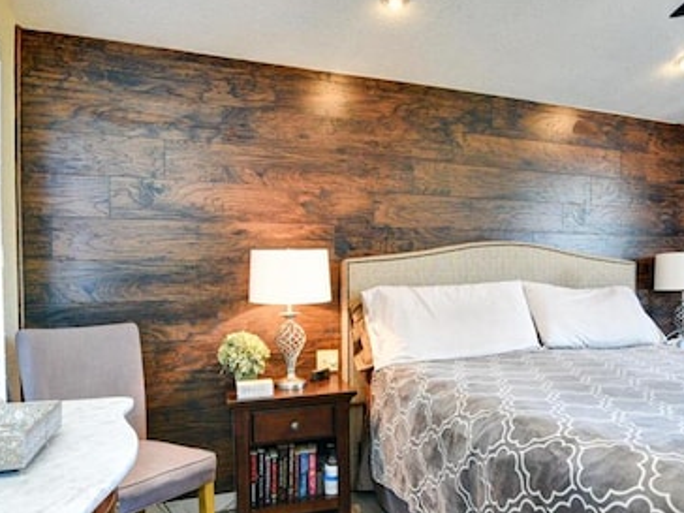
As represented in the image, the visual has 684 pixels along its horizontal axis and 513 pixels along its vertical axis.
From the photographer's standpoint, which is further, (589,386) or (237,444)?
(237,444)

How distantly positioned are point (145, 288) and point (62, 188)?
23.6 inches

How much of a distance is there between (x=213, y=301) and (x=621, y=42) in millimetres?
2781

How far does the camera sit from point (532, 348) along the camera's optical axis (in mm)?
3039

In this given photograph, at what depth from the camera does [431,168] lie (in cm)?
356

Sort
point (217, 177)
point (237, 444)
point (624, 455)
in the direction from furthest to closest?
1. point (217, 177)
2. point (237, 444)
3. point (624, 455)

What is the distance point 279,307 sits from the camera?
3268mm

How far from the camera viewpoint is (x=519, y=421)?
168cm

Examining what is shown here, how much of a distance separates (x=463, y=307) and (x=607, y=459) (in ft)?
5.88

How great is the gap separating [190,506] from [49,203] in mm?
1677

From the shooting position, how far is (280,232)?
328 cm

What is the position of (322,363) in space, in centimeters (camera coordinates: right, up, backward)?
(-10, -62, -324)

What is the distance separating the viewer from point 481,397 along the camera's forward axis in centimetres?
200

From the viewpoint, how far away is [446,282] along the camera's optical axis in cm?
344

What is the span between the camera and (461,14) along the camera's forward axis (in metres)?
2.90

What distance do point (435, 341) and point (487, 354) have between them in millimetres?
310

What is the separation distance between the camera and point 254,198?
10.6 feet

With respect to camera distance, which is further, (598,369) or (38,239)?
(38,239)

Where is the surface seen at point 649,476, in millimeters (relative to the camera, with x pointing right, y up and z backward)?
(712, -512, -1177)

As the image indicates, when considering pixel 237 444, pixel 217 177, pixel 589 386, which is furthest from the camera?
pixel 217 177

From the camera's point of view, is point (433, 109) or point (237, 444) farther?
point (433, 109)

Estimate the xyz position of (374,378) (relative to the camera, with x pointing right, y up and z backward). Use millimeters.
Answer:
(179, -631, -2865)

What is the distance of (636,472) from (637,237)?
331 centimetres
